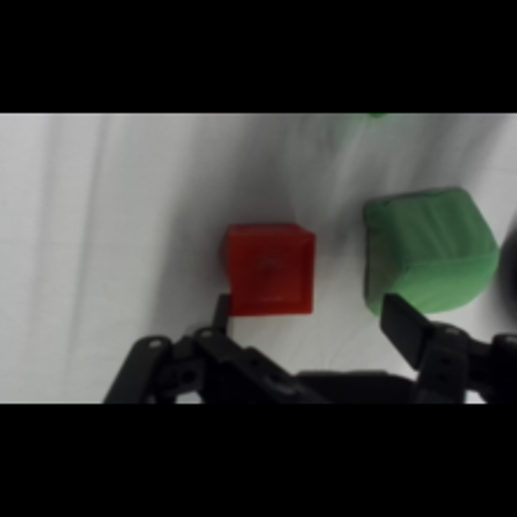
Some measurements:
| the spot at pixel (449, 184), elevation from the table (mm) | 0 |
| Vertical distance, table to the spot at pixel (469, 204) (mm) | 19 |
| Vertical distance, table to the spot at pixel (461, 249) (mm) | 43 |
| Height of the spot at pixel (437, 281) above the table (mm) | 47 |
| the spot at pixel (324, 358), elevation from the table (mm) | 0 |
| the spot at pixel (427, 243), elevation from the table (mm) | 40 |
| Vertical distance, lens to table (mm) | 221 |
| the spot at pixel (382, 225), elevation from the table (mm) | 21 |
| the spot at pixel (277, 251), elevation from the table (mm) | 52 |
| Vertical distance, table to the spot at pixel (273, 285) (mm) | 51 |
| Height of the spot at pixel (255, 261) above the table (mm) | 52 |
